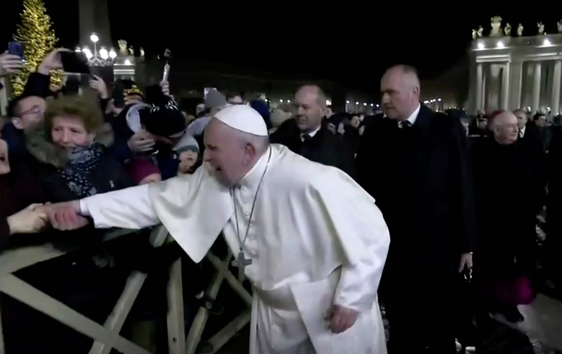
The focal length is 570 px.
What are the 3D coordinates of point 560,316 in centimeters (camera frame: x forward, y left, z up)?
(583, -284, -142)

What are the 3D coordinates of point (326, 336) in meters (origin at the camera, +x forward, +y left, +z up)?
(2.94, -0.23, -0.82)

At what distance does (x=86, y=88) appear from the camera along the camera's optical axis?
5527 mm

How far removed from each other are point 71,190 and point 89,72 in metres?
3.50

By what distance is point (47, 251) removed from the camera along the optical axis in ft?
9.34

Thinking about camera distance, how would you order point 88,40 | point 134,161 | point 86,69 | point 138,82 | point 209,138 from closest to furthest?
point 209,138
point 134,161
point 86,69
point 138,82
point 88,40

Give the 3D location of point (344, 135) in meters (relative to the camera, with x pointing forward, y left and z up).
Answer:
(7.48, -0.83, 0.54)

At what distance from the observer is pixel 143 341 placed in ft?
12.2

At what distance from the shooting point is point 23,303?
2.86 m

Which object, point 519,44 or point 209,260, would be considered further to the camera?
point 519,44

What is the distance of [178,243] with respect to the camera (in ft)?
10.4

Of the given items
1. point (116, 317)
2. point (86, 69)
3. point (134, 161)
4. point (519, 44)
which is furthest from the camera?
point (519, 44)

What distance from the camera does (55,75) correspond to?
1070 cm

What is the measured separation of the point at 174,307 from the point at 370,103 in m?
53.6

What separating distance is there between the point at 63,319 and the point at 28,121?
6.72 feet

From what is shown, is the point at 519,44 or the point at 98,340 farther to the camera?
the point at 519,44

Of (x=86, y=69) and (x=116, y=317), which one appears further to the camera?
(x=86, y=69)

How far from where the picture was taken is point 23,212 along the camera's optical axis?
2.81 m

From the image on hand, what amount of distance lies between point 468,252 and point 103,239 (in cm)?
265

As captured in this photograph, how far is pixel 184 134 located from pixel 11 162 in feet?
5.79

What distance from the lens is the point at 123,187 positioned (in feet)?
11.4

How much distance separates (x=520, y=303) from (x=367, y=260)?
3695 mm

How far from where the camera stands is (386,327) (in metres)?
5.64
